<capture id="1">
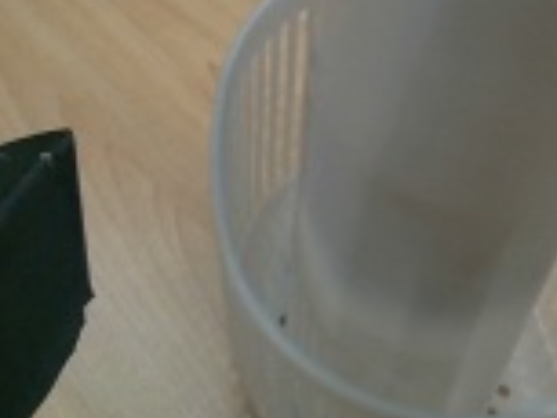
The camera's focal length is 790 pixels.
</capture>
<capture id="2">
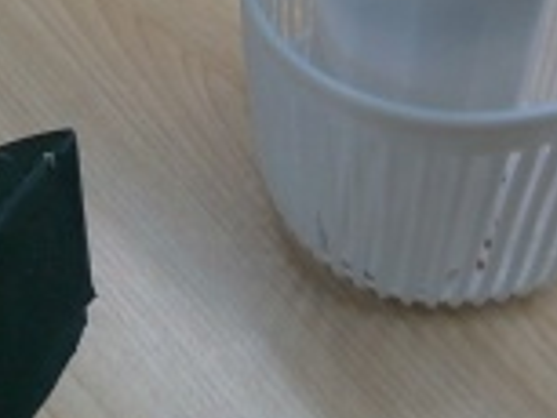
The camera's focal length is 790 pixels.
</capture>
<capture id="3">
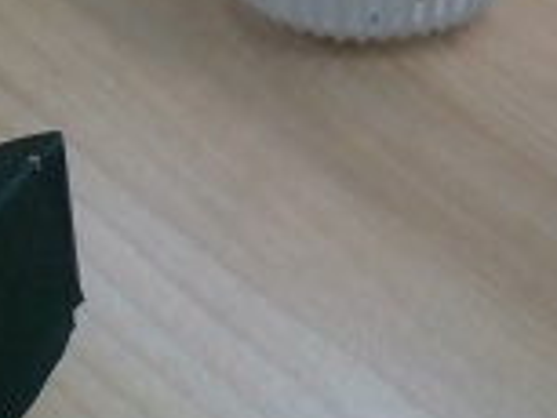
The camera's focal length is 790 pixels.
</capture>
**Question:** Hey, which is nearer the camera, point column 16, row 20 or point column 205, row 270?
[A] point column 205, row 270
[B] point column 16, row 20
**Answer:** A

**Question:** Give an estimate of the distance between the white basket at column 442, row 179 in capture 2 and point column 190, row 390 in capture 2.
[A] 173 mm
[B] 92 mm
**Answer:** B

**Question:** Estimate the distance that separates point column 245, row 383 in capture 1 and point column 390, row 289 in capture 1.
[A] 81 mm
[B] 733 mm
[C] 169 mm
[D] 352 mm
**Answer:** A

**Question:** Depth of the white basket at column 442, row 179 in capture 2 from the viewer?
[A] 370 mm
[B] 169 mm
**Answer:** B

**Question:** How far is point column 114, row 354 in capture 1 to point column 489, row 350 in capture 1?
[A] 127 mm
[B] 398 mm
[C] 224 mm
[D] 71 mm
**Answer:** A

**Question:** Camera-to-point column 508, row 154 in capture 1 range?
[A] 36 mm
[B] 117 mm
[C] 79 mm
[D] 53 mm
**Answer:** B

